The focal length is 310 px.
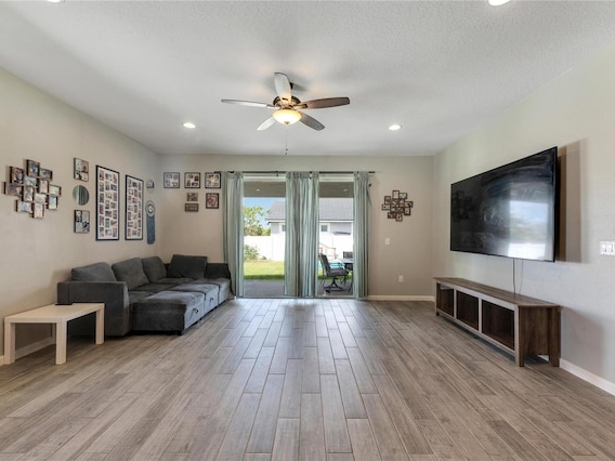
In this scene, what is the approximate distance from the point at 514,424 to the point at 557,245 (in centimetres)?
161

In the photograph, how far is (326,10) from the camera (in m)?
2.02

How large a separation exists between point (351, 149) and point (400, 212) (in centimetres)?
151

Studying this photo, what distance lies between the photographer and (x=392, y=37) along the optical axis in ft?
7.50

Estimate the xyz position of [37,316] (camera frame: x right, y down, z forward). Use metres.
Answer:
(-2.49, 0.79, 2.81)

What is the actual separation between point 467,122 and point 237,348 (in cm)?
400

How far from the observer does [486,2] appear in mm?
1967

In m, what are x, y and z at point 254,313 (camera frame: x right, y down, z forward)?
(-0.81, 1.27, 4.72)

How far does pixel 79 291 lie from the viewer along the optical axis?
3.39 m

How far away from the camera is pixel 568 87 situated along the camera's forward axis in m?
2.78

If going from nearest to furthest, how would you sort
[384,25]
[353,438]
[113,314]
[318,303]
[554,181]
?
[353,438], [384,25], [554,181], [113,314], [318,303]

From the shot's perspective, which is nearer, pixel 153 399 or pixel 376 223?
pixel 153 399

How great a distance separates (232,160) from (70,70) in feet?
10.1

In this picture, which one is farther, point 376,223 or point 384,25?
point 376,223

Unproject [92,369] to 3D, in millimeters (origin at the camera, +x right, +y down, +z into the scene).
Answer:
(-1922, 1245, 2738)

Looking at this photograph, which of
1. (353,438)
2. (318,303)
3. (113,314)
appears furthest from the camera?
(318,303)

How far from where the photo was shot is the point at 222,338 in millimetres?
3606

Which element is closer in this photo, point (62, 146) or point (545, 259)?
point (545, 259)

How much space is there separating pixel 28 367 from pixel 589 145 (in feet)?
17.2

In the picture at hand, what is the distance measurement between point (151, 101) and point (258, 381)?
3117 millimetres

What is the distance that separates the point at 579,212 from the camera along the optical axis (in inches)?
103

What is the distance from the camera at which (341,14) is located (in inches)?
81.0

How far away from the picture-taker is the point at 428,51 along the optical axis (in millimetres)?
2466
